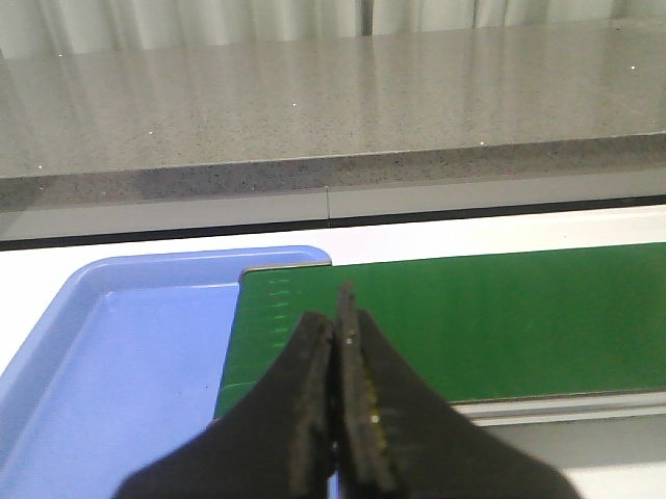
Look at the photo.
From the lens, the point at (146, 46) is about 102.9 cm away.
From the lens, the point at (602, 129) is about 56.9 cm away.
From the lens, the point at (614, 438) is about 35.8 cm away.
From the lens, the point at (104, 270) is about 52.1 cm away.
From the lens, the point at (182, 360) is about 44.3 cm away.
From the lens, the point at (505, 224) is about 60.5 cm away.
